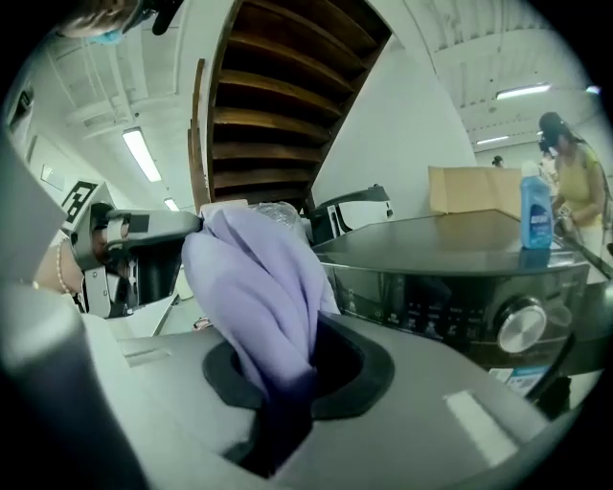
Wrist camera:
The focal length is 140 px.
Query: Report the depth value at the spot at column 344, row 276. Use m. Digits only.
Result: 0.244
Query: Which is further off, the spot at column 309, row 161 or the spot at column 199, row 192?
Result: spot at column 309, row 161
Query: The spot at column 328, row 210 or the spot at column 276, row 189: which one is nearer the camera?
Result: spot at column 328, row 210
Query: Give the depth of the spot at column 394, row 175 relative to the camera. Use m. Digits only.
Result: 1.053
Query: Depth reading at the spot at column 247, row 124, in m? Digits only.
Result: 0.832
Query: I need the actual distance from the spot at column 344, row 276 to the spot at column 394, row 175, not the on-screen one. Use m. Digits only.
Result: 1.232
